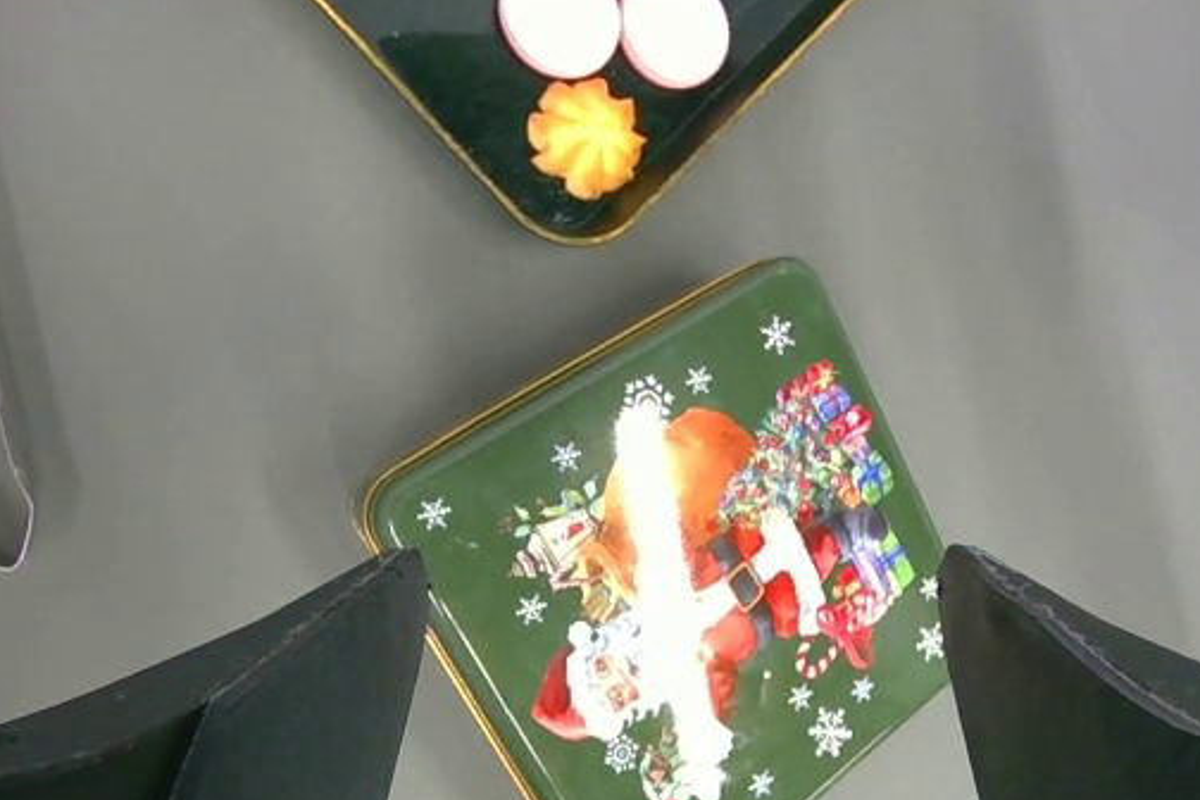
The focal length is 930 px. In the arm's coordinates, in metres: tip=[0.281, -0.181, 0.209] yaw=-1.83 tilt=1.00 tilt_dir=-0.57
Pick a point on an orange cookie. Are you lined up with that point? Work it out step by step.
Orange cookie: at (584, 139)
Going straight down, the gripper lands at: (484, 543)
Offset right in the image ≈ 0.044 m
Offset up in the image ≈ 0.141 m
Image right, in the arm's axes = (cos(yaw), sin(yaw)) = (cos(-1.83), sin(-1.83)) = (-0.256, -0.967)
Image up, in the arm's axes = (-sin(yaw), cos(yaw)) = (0.967, -0.256)
Move = offset right × image right + offset up × image up = 0.044 × (-0.256, -0.967) + 0.141 × (0.967, -0.256) = (0.125, -0.079) m
Goal = tip + move = (0.281, -0.181) + (0.125, -0.079) = (0.406, -0.260) m
Distance to move = √(0.125² + (-0.079)²) = 0.148 m
Lined up (within 0.02 m)? 0.148 ≥ 0.02, so no
